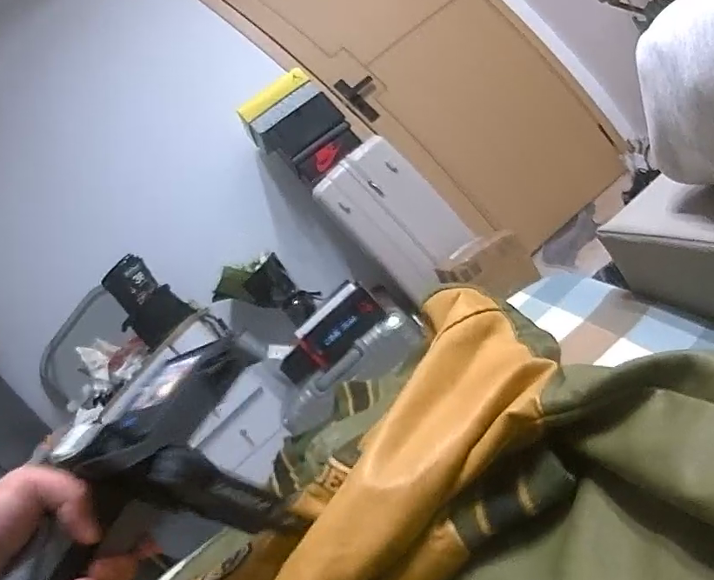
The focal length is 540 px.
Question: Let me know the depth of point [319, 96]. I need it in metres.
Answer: 1.57

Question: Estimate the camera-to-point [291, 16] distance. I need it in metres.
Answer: 1.90

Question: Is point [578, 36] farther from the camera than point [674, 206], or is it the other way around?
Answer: point [578, 36]

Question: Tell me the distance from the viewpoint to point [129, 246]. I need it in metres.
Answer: 1.97

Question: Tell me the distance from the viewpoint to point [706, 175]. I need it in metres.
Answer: 0.22

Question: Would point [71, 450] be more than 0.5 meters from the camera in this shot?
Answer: No.

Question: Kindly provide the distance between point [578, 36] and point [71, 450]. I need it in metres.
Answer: 2.08

